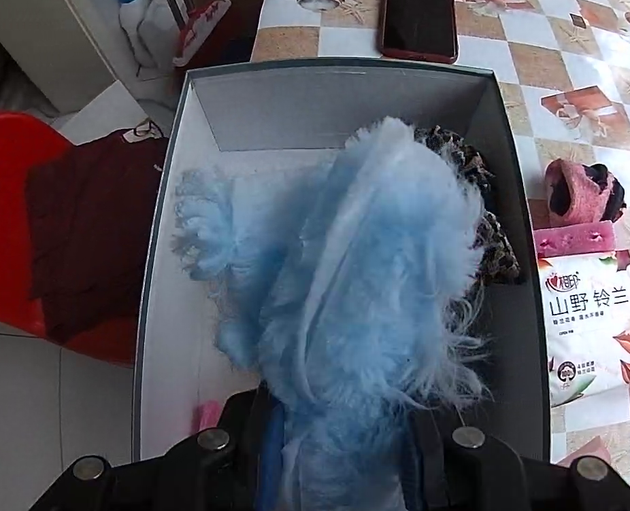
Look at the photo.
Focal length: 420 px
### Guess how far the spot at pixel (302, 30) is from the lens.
0.378 metres

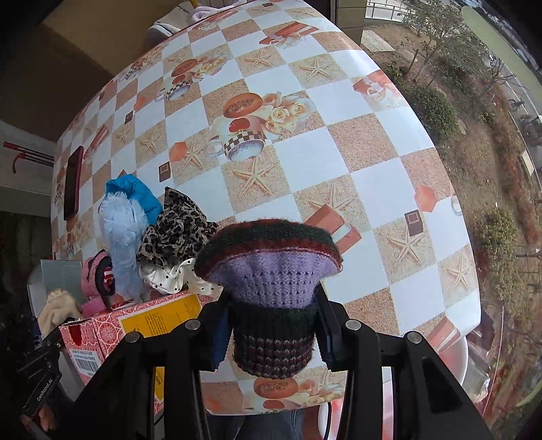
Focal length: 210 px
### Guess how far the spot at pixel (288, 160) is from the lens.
0.218 metres

